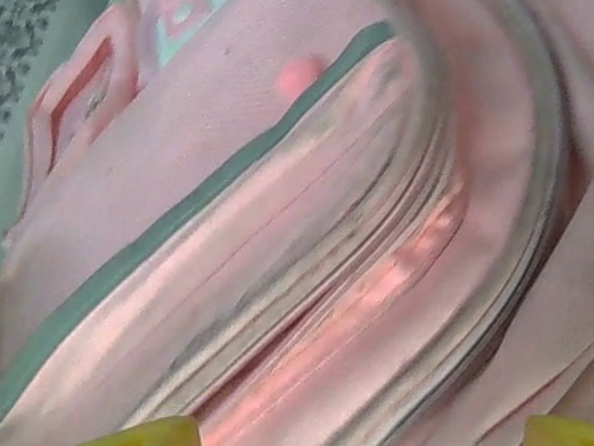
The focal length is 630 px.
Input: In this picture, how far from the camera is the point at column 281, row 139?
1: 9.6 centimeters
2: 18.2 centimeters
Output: 2: 18.2 centimeters
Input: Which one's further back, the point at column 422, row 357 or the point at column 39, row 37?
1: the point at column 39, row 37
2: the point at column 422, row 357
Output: 1: the point at column 39, row 37
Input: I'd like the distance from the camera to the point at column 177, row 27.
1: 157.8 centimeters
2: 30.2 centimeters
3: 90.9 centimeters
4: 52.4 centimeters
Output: 2: 30.2 centimeters
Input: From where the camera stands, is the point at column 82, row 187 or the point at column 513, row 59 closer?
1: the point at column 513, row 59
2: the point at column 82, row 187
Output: 1: the point at column 513, row 59
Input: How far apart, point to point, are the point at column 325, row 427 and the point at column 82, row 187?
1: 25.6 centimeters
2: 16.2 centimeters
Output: 2: 16.2 centimeters
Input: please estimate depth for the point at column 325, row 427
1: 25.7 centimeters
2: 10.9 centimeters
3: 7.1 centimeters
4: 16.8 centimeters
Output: 4: 16.8 centimeters
